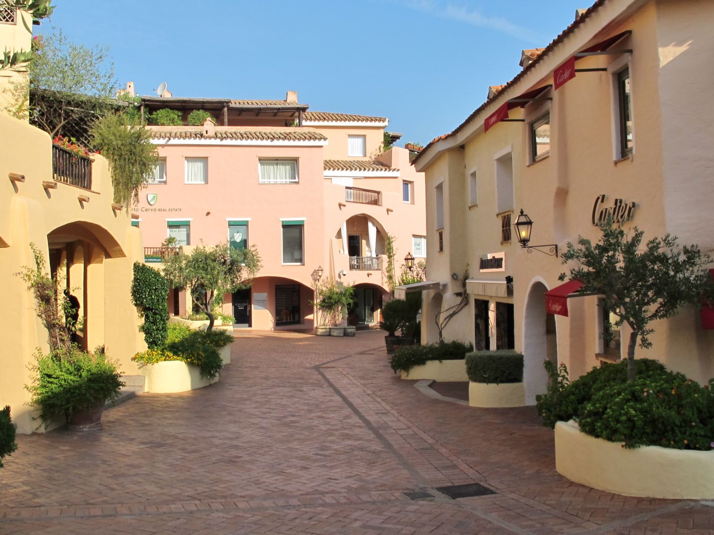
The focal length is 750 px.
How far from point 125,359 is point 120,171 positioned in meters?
4.59

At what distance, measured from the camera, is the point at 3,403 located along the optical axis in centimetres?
1212

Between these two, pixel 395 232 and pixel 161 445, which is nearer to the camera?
pixel 161 445

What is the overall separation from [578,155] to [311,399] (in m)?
8.08

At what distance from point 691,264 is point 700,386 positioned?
4.75ft

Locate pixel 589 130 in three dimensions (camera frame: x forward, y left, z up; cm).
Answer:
(1167, -359, 212)

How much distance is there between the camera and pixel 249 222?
38.0 metres

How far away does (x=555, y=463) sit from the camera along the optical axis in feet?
33.6

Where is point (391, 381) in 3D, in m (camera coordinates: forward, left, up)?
(19.58, -0.88, -2.96)

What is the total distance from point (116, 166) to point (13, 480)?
9.45 m

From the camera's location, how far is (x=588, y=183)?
11.9 m

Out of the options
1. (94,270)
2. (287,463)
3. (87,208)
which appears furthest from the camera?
(94,270)

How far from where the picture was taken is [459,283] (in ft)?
64.6

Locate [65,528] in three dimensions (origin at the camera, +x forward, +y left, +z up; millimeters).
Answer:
(7653, 3007, -2692)

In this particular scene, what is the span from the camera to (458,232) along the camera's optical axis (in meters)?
19.5

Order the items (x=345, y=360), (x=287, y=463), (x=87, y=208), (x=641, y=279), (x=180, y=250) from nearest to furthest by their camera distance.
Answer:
1. (x=641, y=279)
2. (x=287, y=463)
3. (x=87, y=208)
4. (x=345, y=360)
5. (x=180, y=250)

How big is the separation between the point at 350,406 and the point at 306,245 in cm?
2308

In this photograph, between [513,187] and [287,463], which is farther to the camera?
[513,187]

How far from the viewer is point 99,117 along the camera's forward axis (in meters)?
18.7

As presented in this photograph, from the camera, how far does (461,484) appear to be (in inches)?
376

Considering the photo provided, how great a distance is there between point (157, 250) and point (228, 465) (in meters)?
27.5

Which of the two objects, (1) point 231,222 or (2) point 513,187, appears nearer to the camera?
(2) point 513,187

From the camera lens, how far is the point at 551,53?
12316mm
